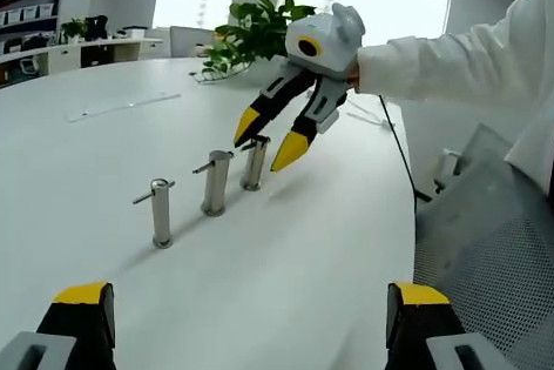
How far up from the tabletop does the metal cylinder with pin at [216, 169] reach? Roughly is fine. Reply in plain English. Its top is 66 millimetres up.
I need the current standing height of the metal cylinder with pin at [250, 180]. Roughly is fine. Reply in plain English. I'd say 64 millimetres.
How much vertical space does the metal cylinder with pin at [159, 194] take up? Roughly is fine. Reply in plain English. Its top is 64 millimetres up.
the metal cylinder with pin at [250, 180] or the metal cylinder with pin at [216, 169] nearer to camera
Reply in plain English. Looks like the metal cylinder with pin at [216, 169].
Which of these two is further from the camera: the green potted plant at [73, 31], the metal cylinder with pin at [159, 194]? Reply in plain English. Farther: the green potted plant
